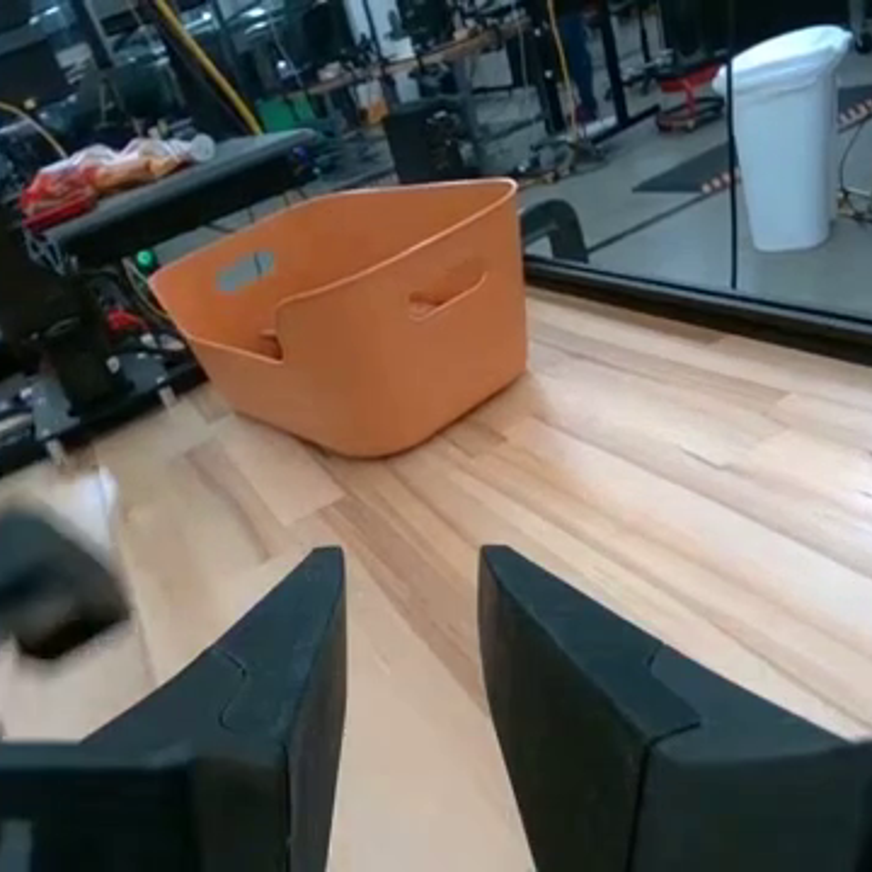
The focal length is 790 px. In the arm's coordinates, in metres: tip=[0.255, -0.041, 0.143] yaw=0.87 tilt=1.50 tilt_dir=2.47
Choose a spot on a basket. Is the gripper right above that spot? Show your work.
Basket: at (352, 328)
Going straight down, the gripper lands: below the picture
Offset right in the picture ≈ -0.029 m
Offset up in the picture ≈ 0.338 m
Picture right, in the arm's axes = (cos(yaw), sin(yaw)) = (cos(0.87), sin(0.87)) = (0.645, 0.764)
Picture up, in the arm's axes = (-sin(yaw), cos(yaw)) = (-0.764, 0.645)
Move = offset right * picture right + offset up * picture up = -0.029 * (0.645, 0.764) + 0.338 * (-0.764, 0.645) = (-0.277, 0.196) m
Target = tip + move = (0.255, -0.041) + (-0.277, 0.196) = (-0.022, 0.155) m
Distance to move = sqrt((-0.277)^2 + 0.196^2) = 0.339 m
Lined up (within 0.02 m)? 0.339 >= 0.02, so no
